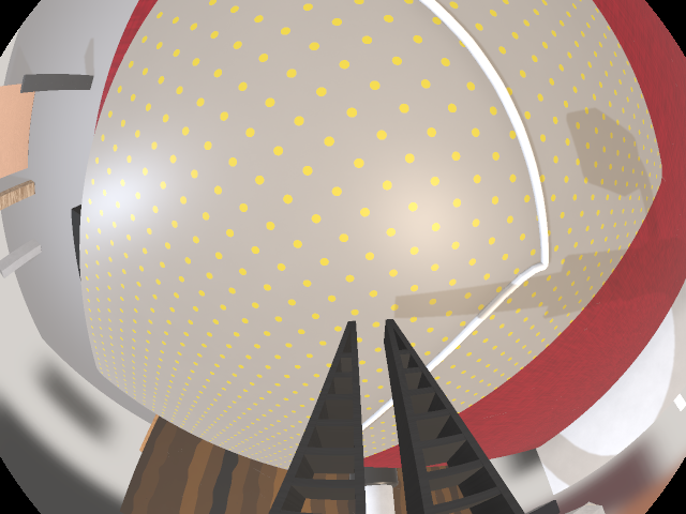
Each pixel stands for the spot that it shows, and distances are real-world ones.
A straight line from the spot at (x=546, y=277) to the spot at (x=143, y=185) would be 261mm long.
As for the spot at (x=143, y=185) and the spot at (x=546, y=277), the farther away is the spot at (x=546, y=277).
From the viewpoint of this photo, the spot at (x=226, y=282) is 131mm away.
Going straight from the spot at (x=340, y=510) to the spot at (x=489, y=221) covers 611mm.
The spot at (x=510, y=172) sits 102mm from the camera.
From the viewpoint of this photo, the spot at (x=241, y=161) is 102mm away.
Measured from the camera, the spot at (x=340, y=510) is 331mm away.
